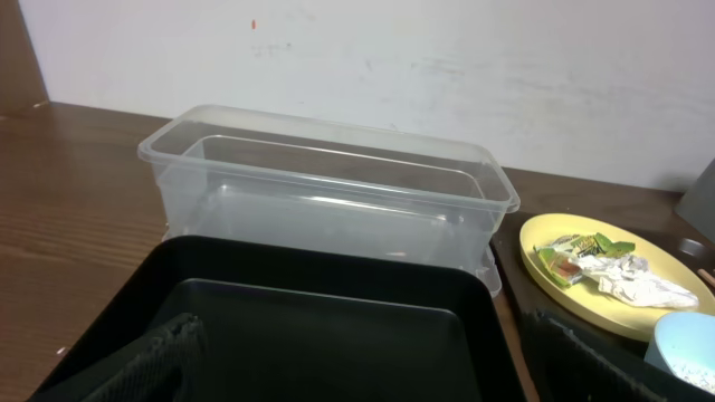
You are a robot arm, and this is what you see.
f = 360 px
Should a rope on the light blue bowl located at (684, 336) be pulled rightwards to centre it in the frame?
A) yes
B) no
B
Which side of the light blue bowl located at (684, 336) would you tap to send it toward the middle of the picture, left or right?
A) right
B) left
A
